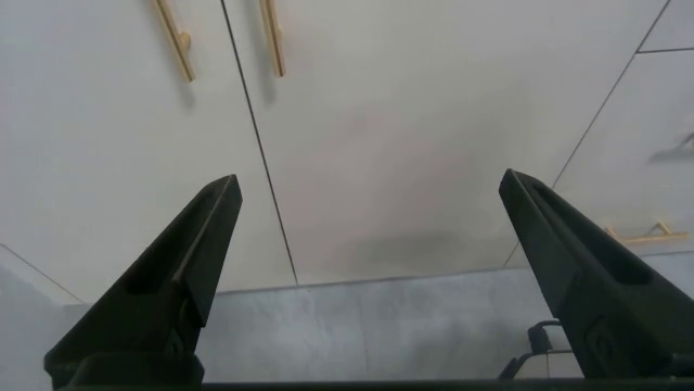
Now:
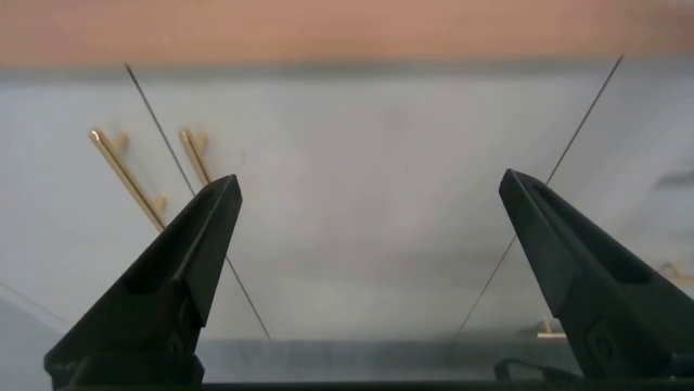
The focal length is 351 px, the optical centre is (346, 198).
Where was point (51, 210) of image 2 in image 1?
[14, 40]
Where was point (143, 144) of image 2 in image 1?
out of view
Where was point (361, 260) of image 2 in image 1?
[437, 131]
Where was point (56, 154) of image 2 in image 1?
out of view
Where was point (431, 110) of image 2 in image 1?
out of view
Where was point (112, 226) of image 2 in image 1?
[108, 76]
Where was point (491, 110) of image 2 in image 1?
out of view
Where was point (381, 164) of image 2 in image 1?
out of view
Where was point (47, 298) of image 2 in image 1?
[13, 243]
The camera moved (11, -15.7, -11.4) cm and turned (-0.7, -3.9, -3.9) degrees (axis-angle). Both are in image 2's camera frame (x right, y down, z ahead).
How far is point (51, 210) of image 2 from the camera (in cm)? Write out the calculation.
Same point in image 1: (14, 40)
Lens distortion: small
Without the rotation = (14, 40) rotated by (0.7, 3.9, 3.9) degrees = (66, 24)
Shift in y = 24 - 210 = -186 px
Pixels from centre = 24 - 198 = -174 px
Depth = (focal length × move down - pixels from centre × move ahead) / shift = (351 × (-15.7) - (-174) × (-11.4)) / (-186) = (-5510.7 - 1983.6) / (-186) = -7494.3 / (-186) = 40.3 cm
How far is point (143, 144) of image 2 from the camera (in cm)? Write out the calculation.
Same point in image 1: out of view, so can't triangulate
Estimated depth ≈ 31.1 cm
